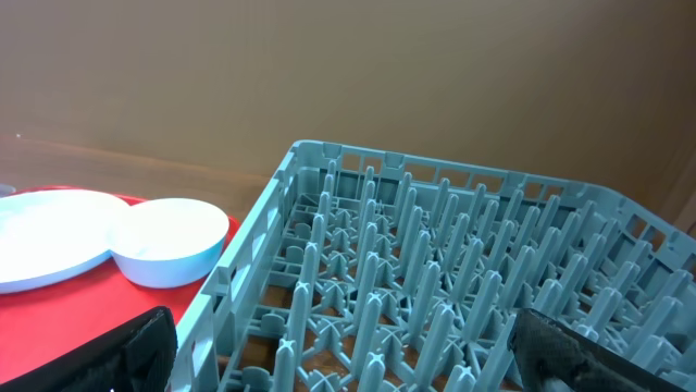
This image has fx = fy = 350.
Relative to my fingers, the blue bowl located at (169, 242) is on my left.
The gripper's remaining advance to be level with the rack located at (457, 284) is 9.0 inches.
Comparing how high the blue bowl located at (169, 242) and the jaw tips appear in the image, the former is higher.
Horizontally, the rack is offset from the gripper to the right.
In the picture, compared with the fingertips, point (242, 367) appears lower.
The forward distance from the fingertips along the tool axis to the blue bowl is 9.5 inches.
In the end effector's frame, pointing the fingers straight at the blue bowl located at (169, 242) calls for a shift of 7.3 inches left and 5.0 inches down.
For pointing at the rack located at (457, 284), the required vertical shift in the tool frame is down.
